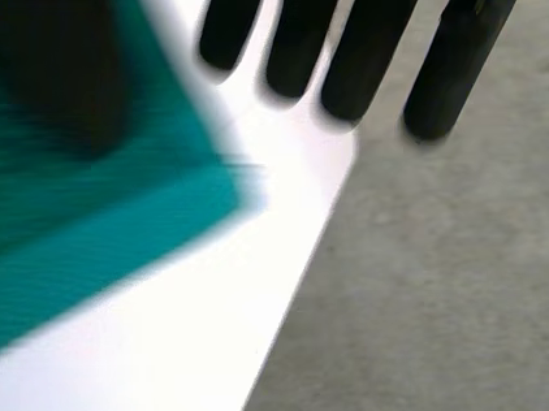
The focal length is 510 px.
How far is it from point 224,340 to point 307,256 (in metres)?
0.129

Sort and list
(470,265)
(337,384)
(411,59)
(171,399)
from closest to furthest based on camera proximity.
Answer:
(171,399) < (411,59) < (470,265) < (337,384)

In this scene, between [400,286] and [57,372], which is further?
[400,286]

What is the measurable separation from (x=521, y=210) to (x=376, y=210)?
6.38 inches

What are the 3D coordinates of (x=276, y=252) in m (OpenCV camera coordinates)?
(0.001, 0.031, 0.347)

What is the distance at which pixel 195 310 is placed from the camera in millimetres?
257

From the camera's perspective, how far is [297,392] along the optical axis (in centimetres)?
85.6

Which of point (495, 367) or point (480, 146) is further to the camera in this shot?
point (495, 367)

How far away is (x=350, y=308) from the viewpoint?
737mm

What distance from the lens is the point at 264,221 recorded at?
13.34 inches

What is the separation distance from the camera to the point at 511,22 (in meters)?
0.500

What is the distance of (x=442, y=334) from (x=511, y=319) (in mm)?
90

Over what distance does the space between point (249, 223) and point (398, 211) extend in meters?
0.362

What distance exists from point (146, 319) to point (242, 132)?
152 millimetres

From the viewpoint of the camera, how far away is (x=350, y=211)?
0.662 meters

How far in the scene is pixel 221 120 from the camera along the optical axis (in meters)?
0.312

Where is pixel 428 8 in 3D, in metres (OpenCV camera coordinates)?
(0.159, -0.203, 0.517)

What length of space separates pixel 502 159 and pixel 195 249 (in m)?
0.427

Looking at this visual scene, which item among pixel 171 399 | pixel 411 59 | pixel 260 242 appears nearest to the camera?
pixel 171 399

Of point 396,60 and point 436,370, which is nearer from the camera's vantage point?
point 396,60

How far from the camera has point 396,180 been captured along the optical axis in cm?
62.1

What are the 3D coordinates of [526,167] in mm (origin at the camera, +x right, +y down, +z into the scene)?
(274, -42, 565)

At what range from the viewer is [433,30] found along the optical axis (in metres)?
0.526
